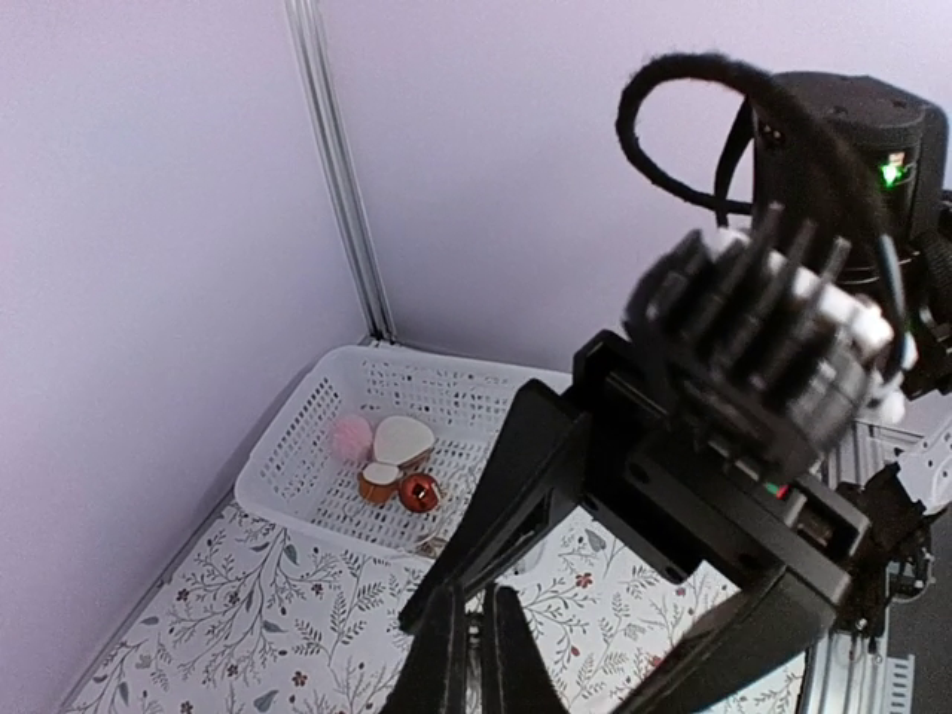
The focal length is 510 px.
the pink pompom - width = 5.1 cm.
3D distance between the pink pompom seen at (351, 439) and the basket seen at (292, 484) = 9.4 cm.
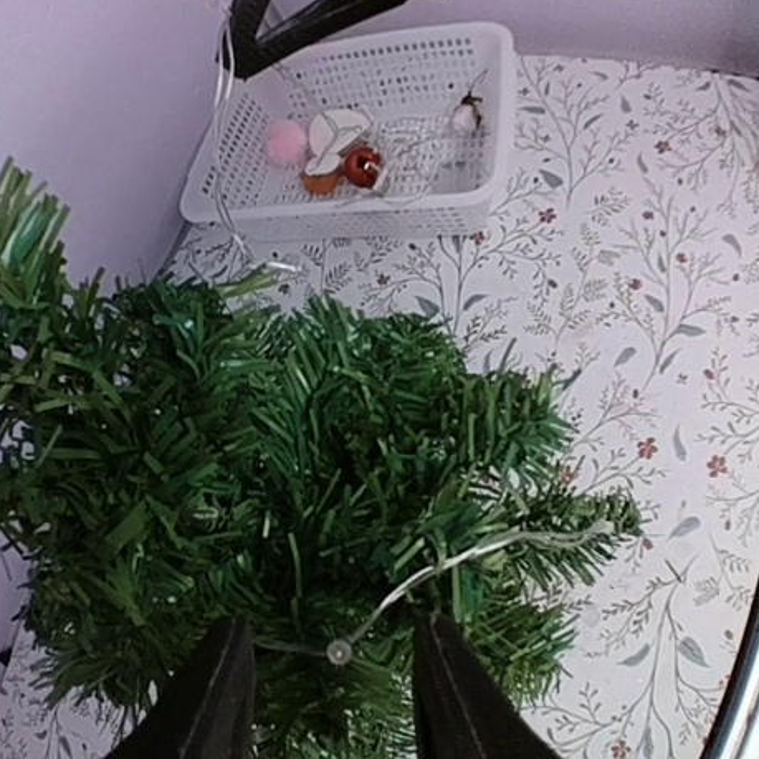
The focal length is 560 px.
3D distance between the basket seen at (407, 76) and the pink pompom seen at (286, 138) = 16.6 cm.
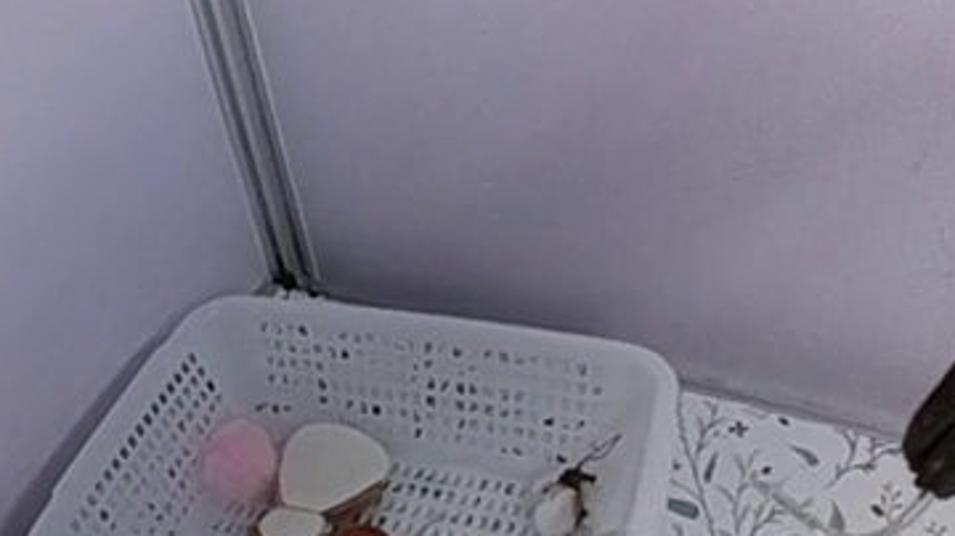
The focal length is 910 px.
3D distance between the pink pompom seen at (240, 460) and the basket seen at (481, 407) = 16.9 cm.
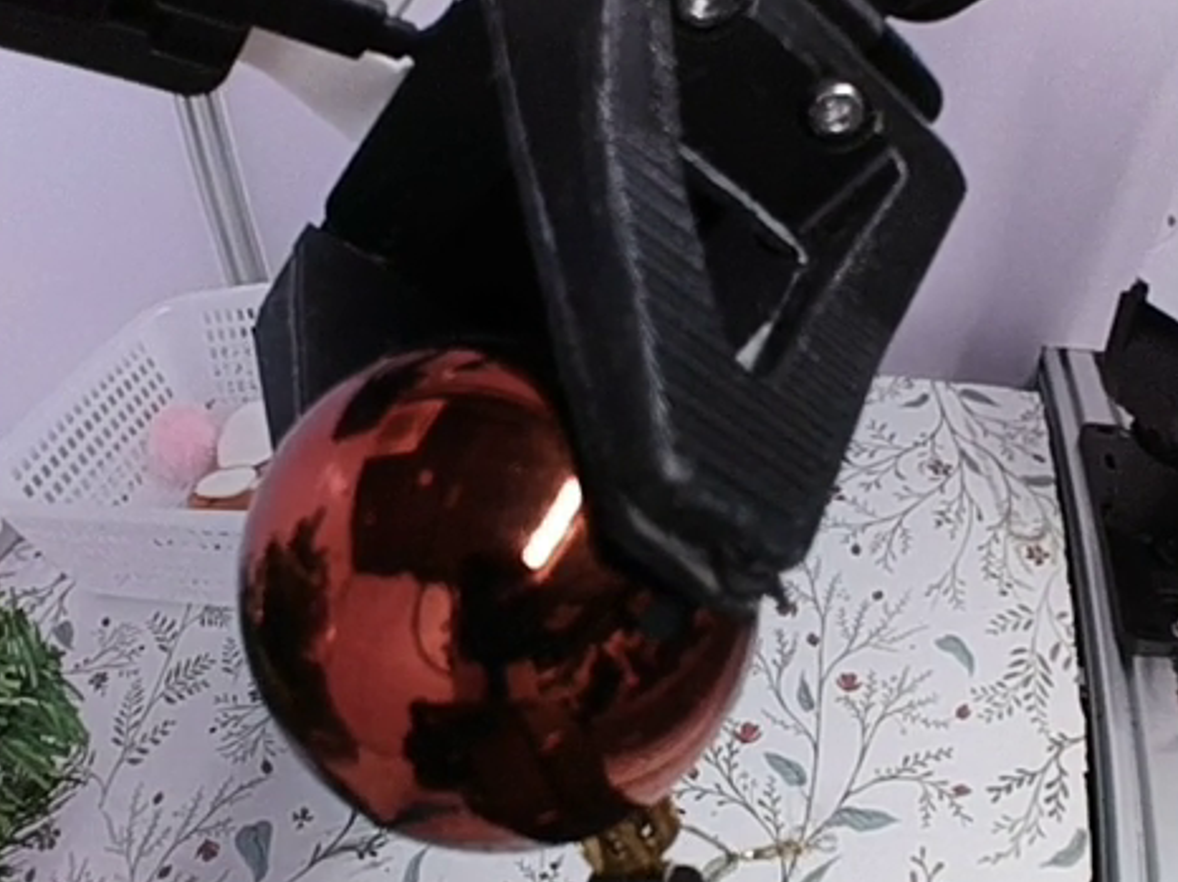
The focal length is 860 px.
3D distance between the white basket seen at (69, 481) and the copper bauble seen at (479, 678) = 56.1 cm.
